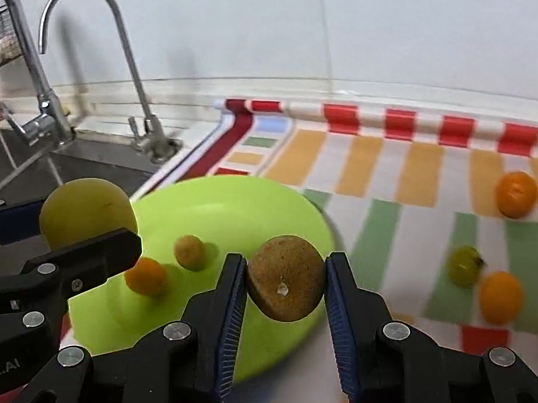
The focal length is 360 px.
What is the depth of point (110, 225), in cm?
14.5
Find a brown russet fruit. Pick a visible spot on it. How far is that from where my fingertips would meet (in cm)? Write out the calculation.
Where the fingertips would meet: pixel (287, 265), depth ≈ 12.9 cm
Brown russet fruit: pixel (287, 277), depth ≈ 10.5 cm
Forward = object depth - fingertip depth = 10.5 - 12.9 = -2.4 cm
Right of the fingertips ≈ 0.0 cm
Down from the fingertips ≈ -0.3 cm
Total distance = √(forward² + right² + down²) = √((-2.4)² + 0.0² + (-0.3)²) = 2.4 cm
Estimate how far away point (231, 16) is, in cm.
42.3
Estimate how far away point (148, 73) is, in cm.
53.7
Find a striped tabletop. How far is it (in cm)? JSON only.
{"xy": [397, 174], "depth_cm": 35.2}
